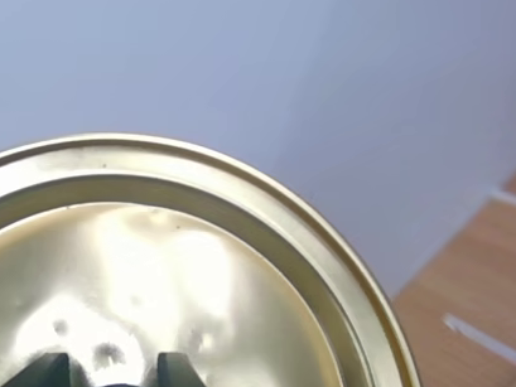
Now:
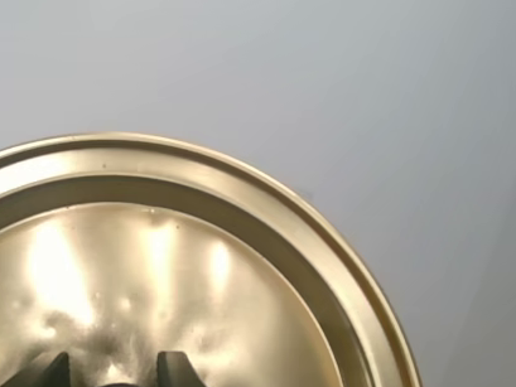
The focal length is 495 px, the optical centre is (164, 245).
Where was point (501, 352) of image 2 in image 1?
[381, 98]
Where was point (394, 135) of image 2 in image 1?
out of view
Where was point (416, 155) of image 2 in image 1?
out of view
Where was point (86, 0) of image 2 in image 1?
out of view
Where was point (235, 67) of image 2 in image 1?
out of view
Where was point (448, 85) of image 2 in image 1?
out of view
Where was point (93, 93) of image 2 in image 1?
out of view
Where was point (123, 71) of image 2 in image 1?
out of view
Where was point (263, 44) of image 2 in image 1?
out of view
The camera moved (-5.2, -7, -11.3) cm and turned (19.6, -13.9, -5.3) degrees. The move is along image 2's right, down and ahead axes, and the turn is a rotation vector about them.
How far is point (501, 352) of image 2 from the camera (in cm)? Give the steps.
In image 1: (381, 98)
Lens distortion: too large to triangulate
Depth by eye ≈ 46.6 cm
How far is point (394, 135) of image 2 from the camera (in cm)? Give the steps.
In image 1: out of view, so can't triangulate
Depth by eye ≈ 42.4 cm
